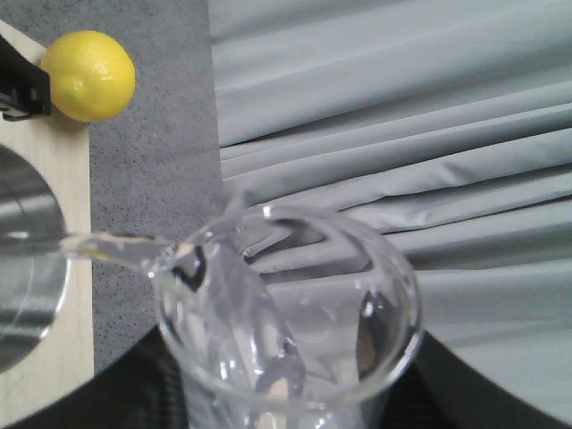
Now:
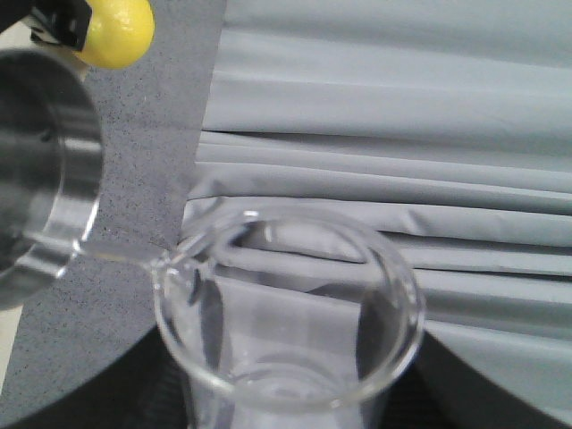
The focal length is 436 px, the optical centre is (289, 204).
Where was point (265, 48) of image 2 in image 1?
[257, 50]
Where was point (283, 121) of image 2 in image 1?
[293, 114]
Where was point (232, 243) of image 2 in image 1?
moved
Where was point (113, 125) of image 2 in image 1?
[131, 169]
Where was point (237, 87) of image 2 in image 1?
[240, 96]
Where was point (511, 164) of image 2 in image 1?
[538, 83]
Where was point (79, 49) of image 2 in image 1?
[49, 114]
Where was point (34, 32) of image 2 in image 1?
[3, 112]
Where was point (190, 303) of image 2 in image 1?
moved
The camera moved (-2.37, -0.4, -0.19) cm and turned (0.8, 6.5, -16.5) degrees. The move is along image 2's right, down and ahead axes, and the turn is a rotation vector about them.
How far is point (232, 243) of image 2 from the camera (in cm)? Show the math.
Same point in image 1: it moved, so can't triangulate
Estimated depth ~ 12.9 cm
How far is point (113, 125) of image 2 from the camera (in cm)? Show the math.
Same point in image 1: (131, 169)
Lens distortion: small
With the camera's turn undone = (131, 169) rotated by (-0.8, -6.5, 16.5) degrees = (90, 121)
Shift in x = 90 - 113 = -23 px
Pixels from centre = 90 - 289 = -199 px
Depth = (focal length * move right - pixels from centre * move ahead) / shift = (436 * (-2.37) - (-199) * (-0.19)) / (-23) = (-1033.32 - 37.81) / (-23) = -1071.13 / (-23) = 46.6 cm
